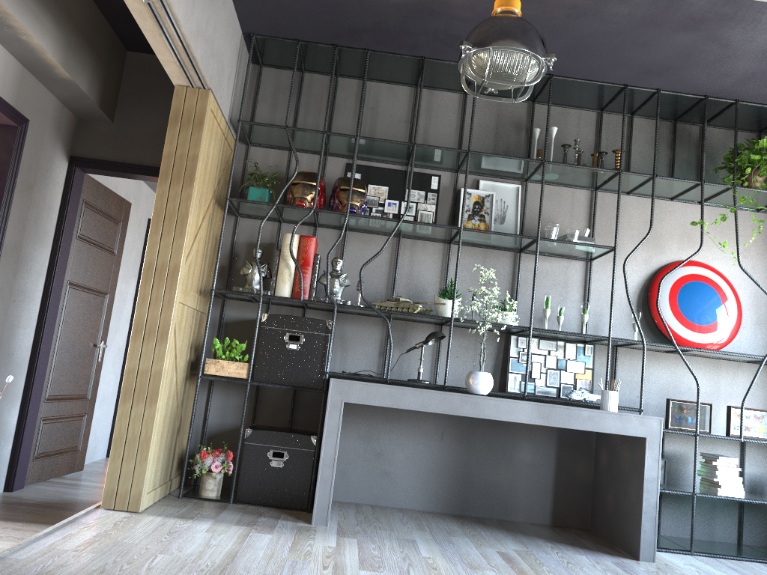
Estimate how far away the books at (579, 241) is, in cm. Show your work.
Edges: (558, 238), (594, 241)
Physical size ~ 27.8 cm
Size in pixels = sqrt((594 - 558)**2 + (241 - 238)**2) = 36 px
Focal length ~ 660 px
Distance = focal length * physical size / size in pixels = 660 * 27.8 / 36 = 509.7 cm
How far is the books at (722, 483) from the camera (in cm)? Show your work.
Edges: (700, 483), (743, 483)
Physical size ~ 30.0 cm
Size in pixels = 743 - 700 = 43 px
Distance = focal length * physical size / size in pixels = 660 * 30.0 / 43 = 460.5 cm
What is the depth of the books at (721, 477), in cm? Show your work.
Edges: (698, 474), (742, 480)
Physical size ~ 31.6 cm
Size in pixels = sqrt((742 - 698)**2 + (480 - 474)**2) = 44 px
Distance = focal length * physical size / size in pixels = 660 * 31.6 / 44 = 474.0 cm
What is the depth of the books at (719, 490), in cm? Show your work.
Edges: (699, 488), (745, 492)
Physical size ~ 32.5 cm
Size in pixels = sqrt((745 - 699)**2 + (492 - 488)**2) = 46 px
Distance = focal length * physical size / size in pixels = 660 * 32.5 / 46 = 466.3 cm
